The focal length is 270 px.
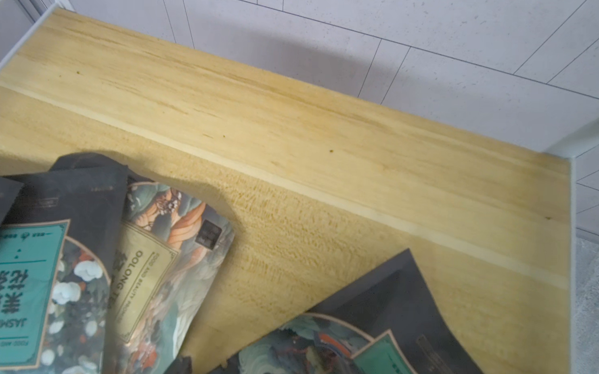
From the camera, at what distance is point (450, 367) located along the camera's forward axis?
100mm

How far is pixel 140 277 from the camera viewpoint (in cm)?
9.4

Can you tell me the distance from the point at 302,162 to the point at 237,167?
0.031 metres

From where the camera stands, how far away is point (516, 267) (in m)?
0.121

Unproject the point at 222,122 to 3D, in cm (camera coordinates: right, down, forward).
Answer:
(-3.9, -3.0, 13.6)

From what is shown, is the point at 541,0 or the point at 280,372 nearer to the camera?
the point at 280,372

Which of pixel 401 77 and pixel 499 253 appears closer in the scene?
pixel 499 253

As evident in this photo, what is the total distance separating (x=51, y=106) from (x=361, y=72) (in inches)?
15.15

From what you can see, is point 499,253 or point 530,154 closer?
point 499,253

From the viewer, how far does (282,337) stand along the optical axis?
0.095 m

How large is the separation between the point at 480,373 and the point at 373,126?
0.337ft

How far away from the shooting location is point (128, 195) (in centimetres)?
10.9

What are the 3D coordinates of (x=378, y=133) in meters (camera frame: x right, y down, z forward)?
(0.037, -0.023, 0.142)

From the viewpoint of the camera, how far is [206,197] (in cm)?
11.8

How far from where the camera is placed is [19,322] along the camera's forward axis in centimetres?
8.0

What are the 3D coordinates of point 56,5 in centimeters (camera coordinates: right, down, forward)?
(-14.8, -10.3, 15.7)

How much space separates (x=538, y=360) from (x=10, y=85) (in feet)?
0.874

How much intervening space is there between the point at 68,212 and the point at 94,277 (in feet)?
0.096

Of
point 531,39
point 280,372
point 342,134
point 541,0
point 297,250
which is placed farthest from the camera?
point 531,39

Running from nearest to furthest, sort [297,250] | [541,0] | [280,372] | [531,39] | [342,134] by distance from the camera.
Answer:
[280,372]
[297,250]
[342,134]
[541,0]
[531,39]

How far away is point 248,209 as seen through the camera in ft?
0.386

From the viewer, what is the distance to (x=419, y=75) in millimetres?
407

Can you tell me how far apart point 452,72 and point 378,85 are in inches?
3.54
